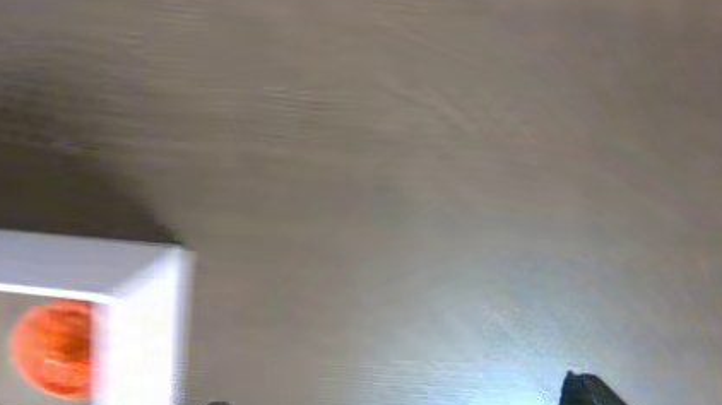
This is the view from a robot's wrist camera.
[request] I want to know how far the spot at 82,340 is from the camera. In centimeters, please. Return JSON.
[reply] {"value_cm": 28}
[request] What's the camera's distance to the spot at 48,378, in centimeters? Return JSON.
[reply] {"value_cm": 28}
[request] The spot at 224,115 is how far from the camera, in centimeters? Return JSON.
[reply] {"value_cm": 29}
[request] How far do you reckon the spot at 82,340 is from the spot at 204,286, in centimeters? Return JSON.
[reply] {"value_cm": 6}
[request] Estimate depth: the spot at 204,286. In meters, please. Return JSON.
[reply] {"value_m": 0.30}
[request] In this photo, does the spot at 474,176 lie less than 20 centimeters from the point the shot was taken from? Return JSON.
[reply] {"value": false}
